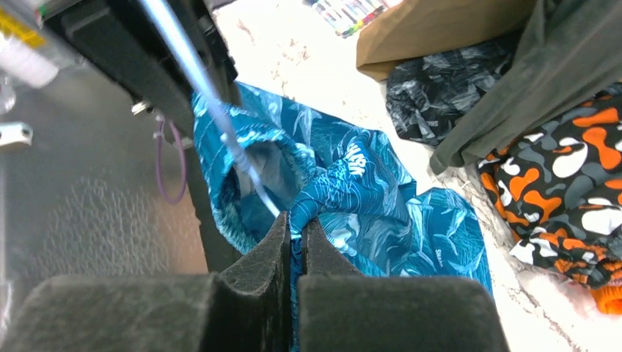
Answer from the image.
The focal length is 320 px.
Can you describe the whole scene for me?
A dark gripper at the bottom of the view is at a crumpled, shiny blue material on a pale surface. To the right are a patterned item in orange, black, grey and white, a dark olive strip of material, some crinkled black material and something brown. On the left are a dark grey area and a purple loop, and the view is tilted.
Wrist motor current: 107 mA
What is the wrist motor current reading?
The wrist motor current is 107 mA.
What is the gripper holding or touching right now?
Shiny blue plastic or fabric
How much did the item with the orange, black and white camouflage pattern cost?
Can't tell from the photo
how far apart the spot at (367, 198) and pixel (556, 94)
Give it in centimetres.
Around 36.8 cm, point to point.
